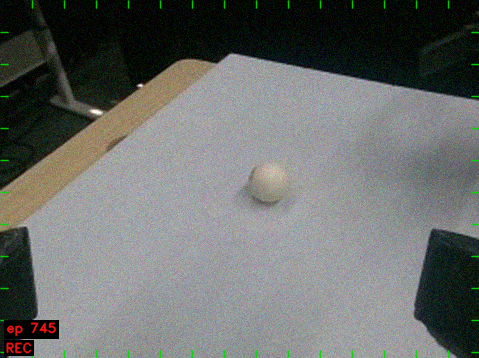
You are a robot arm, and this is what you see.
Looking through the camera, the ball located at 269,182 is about 37.2 centimetres away.
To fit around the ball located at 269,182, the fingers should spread 3.9 centimetres.
